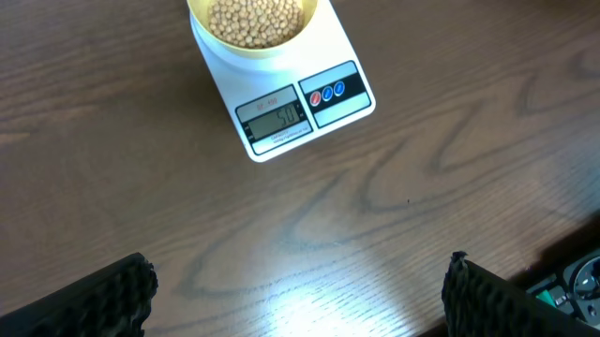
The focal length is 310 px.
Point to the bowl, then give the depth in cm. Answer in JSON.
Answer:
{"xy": [253, 23], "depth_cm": 29.2}

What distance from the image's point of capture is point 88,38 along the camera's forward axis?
32.8cm

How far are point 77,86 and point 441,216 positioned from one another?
0.425 metres

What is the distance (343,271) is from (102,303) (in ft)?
0.937

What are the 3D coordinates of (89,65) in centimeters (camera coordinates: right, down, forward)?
(-23.0, -11.2, 32.5)

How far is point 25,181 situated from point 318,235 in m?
0.306

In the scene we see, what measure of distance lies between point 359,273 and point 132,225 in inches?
9.66

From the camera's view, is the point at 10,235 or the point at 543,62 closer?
the point at 10,235

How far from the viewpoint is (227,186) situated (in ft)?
1.073

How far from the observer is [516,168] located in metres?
0.364

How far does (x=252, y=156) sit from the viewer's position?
31.7cm

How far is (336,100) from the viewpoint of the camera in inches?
13.02

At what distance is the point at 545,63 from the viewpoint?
383 mm

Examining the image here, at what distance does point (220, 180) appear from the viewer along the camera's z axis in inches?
12.87

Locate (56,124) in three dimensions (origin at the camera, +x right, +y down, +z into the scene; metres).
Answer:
(-0.258, -0.046, 0.316)

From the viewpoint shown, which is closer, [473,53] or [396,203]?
[396,203]

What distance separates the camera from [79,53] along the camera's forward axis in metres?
0.325
